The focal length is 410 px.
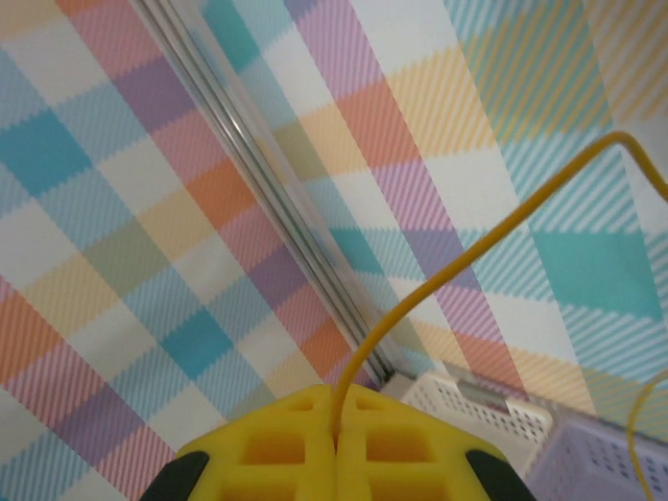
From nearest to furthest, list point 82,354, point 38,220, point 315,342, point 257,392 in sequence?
point 38,220
point 82,354
point 257,392
point 315,342

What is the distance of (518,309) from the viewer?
1.480 feet

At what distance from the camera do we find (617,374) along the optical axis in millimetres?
402

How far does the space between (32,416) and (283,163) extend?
49.6 centimetres

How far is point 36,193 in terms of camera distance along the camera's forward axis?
537mm

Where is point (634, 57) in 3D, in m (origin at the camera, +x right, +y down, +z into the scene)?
(0.179, -0.114, 0.238)

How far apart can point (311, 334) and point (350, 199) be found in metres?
0.315

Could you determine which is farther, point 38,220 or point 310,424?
point 38,220

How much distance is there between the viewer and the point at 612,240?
0.318 metres

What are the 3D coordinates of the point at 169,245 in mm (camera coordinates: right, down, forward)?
(-245, -10, 629)

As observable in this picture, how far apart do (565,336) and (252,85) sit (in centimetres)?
49.4

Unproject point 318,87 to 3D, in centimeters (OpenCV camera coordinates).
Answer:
(-1.2, -18.7, 46.3)

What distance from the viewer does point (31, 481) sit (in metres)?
0.550

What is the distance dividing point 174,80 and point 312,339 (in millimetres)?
497

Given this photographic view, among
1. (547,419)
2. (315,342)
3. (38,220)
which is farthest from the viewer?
(315,342)

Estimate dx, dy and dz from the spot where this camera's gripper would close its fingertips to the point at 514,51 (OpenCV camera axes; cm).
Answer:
(12.8, -17.6, 19.2)

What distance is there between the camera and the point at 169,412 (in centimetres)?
64.2

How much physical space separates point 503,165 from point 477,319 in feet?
0.781

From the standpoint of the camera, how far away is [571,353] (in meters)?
0.431

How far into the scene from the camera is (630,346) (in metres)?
0.368

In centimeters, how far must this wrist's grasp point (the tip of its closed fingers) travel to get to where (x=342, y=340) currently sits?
73.6

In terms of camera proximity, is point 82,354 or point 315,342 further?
point 315,342

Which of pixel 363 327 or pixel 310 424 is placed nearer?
pixel 310 424

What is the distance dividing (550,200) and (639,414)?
0.258 m

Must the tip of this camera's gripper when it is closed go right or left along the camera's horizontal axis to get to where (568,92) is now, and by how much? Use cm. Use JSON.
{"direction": "right", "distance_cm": 16.1}

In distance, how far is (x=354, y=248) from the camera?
0.645 metres

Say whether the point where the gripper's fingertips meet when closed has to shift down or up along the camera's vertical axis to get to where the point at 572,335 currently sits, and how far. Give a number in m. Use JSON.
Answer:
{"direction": "down", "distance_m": 0.050}
